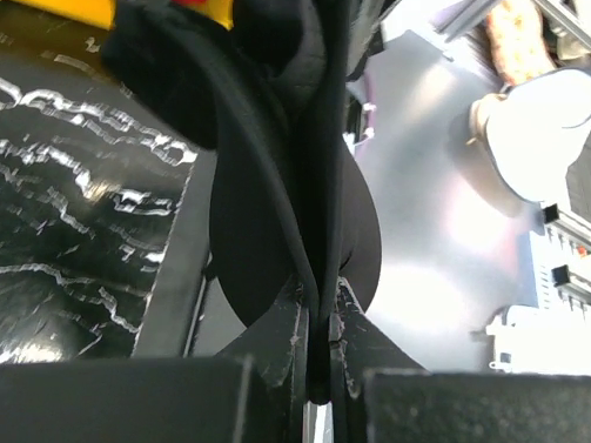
Please report the distance between the lens and the spot near column 286, row 194. I need it in cm.

roughly 12.9 cm

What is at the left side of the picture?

It is a black surface with white, marble-like veins.

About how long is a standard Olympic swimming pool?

50 metres

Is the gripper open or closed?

The gripper looks closed, with its fingers brought together at the centre.

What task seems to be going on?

Picking up or moving a soft black item

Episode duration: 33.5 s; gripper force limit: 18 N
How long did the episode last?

The episode lasted 33.5 s.

